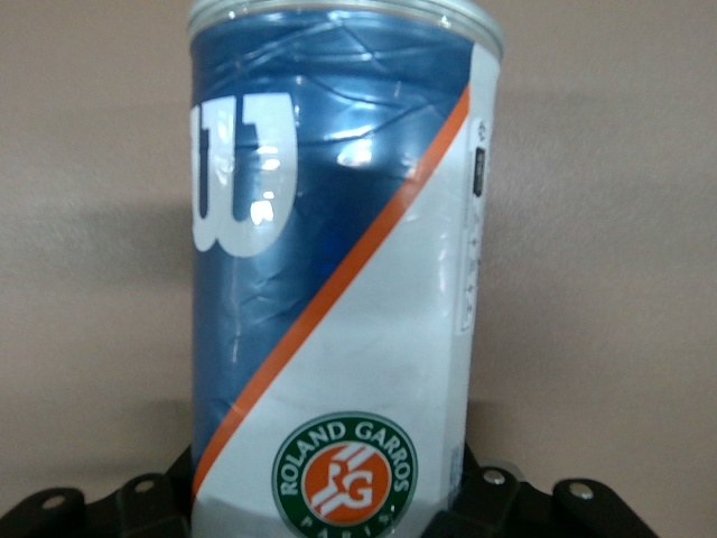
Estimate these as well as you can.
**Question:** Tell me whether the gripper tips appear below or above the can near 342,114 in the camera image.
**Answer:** below

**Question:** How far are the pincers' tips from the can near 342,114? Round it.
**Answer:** 12 centimeters

